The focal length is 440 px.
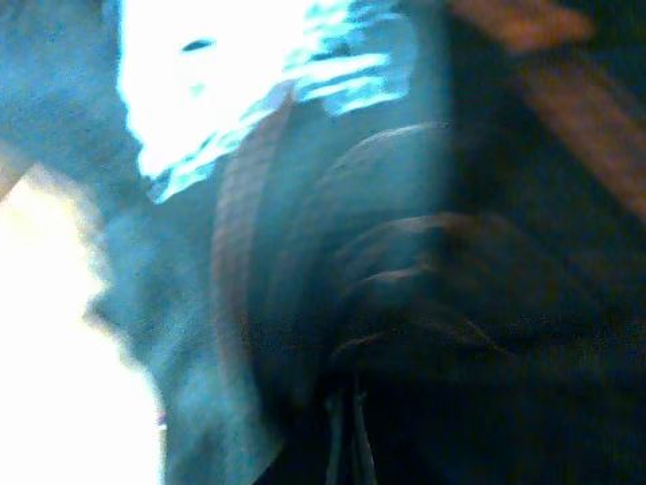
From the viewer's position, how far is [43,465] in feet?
0.763

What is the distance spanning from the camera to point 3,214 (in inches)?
9.45

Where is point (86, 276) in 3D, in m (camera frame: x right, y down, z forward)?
(-0.119, 0.017, 0.228)

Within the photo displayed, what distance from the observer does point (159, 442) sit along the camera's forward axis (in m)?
0.216

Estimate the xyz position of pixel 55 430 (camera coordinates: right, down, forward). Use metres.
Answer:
(-0.137, 0.097, 0.231)

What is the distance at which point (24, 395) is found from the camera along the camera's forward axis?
0.235 m

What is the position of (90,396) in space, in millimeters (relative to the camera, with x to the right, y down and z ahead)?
(-117, 78, 227)

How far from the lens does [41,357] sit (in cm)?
23.3

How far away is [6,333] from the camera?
238 millimetres

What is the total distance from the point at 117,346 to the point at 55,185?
0.089 m

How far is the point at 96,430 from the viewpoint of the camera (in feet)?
0.742

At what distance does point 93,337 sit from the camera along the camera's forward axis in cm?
22.7

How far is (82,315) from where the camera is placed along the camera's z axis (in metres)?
0.228
